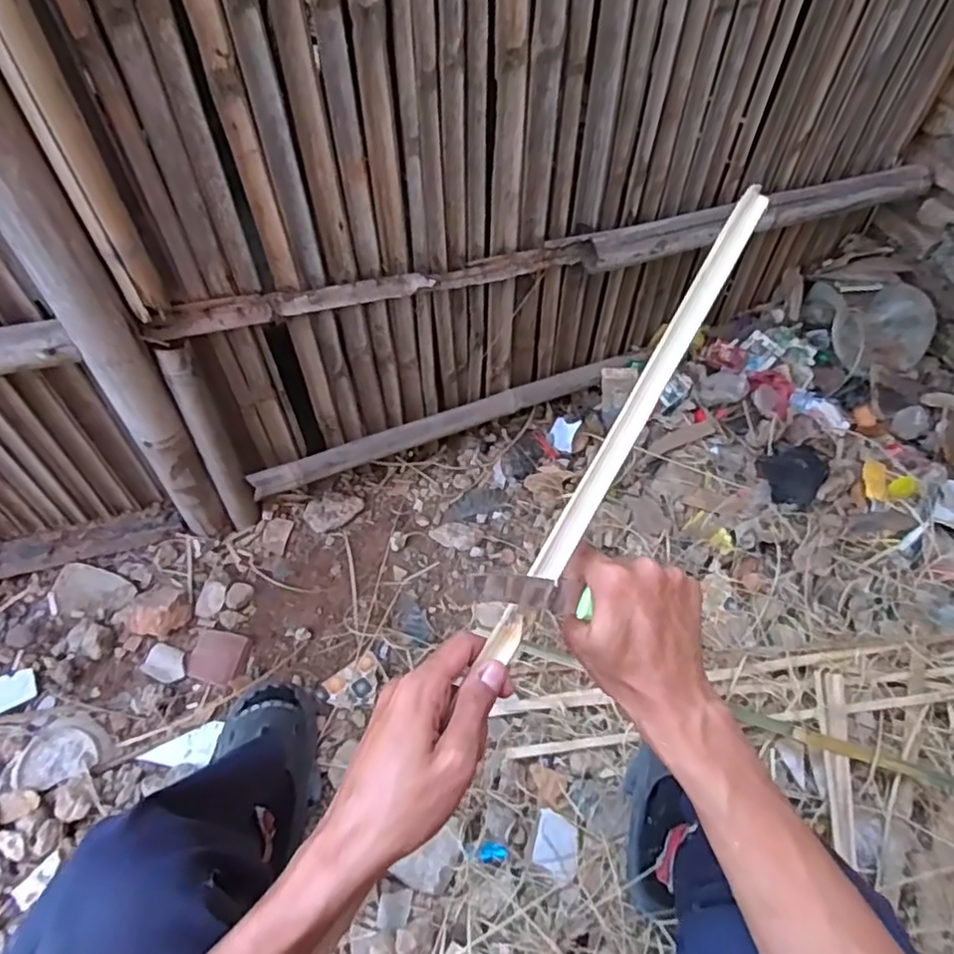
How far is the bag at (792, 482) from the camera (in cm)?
118.9
